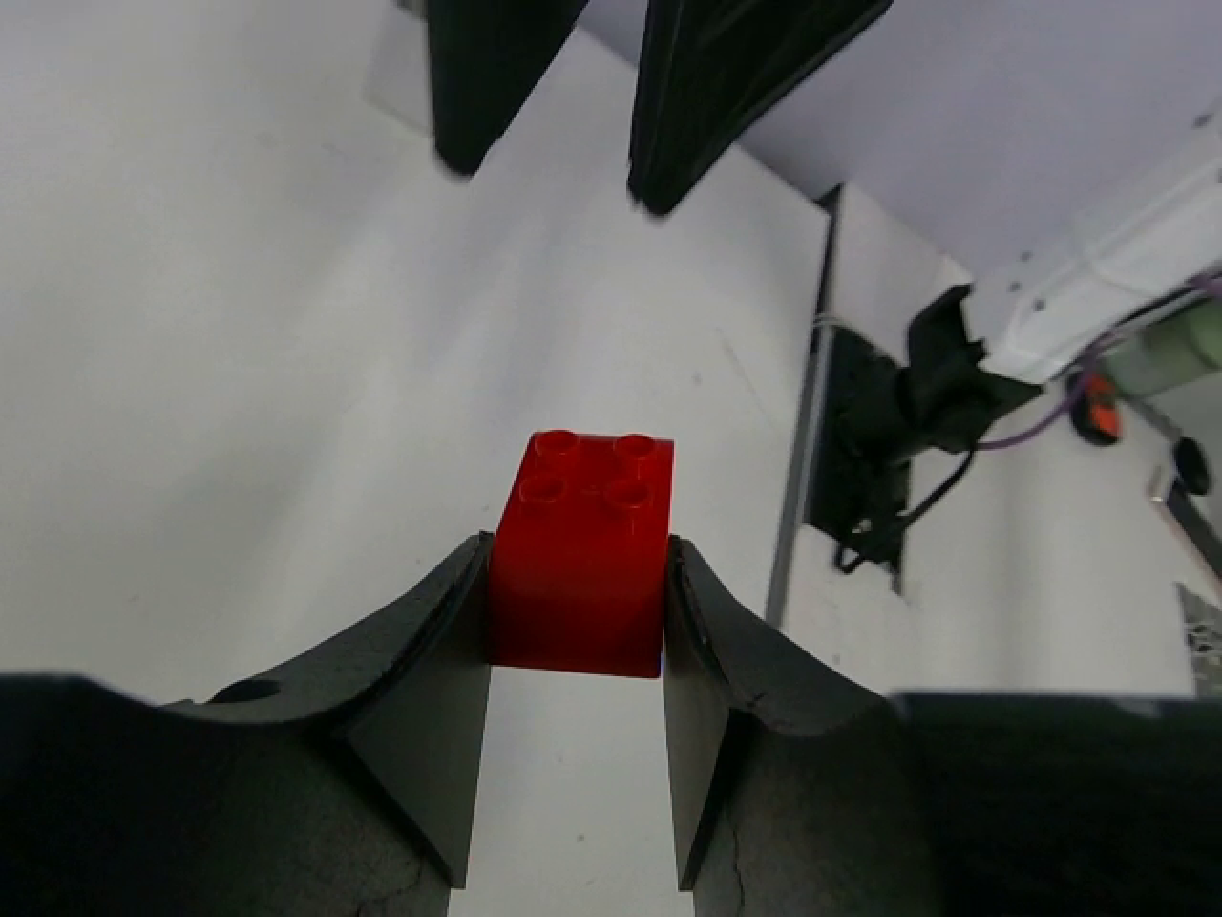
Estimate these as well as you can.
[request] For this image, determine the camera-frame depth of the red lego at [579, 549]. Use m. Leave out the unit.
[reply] 0.131
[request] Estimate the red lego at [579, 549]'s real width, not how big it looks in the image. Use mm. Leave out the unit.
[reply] 30
